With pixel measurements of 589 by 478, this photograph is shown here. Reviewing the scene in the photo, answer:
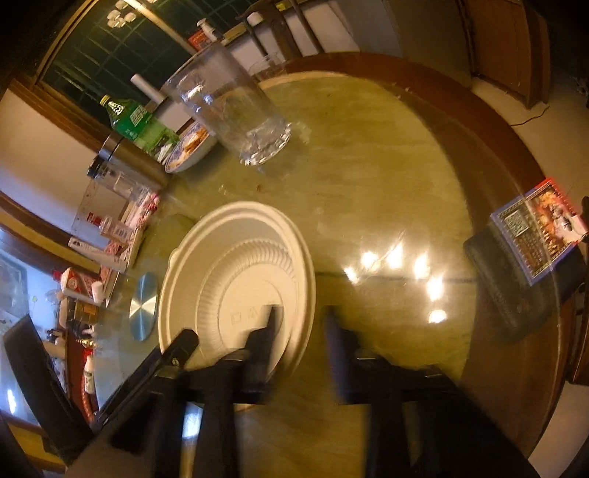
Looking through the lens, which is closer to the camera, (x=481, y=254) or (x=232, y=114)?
(x=481, y=254)

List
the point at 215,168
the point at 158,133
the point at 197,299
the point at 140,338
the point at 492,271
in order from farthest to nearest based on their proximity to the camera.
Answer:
the point at 158,133 > the point at 215,168 > the point at 140,338 > the point at 197,299 > the point at 492,271

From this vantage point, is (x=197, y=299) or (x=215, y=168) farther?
(x=215, y=168)

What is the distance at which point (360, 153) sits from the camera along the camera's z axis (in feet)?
0.756

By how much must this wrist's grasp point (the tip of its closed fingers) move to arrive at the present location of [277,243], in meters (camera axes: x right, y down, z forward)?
(-0.018, -0.043, 0.037)

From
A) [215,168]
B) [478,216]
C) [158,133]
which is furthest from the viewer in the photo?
[158,133]

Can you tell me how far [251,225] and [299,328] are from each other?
0.093 meters

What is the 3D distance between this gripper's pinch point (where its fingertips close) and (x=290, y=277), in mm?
40

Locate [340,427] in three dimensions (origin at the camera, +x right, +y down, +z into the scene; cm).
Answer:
(3.2, 13.8, 13.7)

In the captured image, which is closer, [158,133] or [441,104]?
[441,104]

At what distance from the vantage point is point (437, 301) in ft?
0.474

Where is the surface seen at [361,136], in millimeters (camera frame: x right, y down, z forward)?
(73, -139, 239)

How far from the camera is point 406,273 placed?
16.4cm

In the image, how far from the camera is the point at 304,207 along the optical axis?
0.782 ft

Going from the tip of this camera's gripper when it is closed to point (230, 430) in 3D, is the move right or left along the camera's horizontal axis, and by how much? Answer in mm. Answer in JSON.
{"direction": "left", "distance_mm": 20}

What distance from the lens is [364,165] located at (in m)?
0.222

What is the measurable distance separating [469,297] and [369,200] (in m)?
0.125

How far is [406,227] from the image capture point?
7.00 inches

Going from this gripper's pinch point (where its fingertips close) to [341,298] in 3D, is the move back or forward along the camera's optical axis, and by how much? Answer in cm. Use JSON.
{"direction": "forward", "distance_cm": 5.3}

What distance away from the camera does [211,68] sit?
14.3 centimetres

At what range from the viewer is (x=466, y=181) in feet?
0.525

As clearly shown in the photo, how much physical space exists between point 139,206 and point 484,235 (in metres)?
0.741

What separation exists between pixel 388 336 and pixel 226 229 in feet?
0.502

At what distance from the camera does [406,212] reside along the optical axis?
18.2 cm

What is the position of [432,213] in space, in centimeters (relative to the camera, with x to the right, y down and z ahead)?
(11.3, -3.4, 17.0)

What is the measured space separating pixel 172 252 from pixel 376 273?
0.966 ft

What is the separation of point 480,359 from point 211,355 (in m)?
0.215
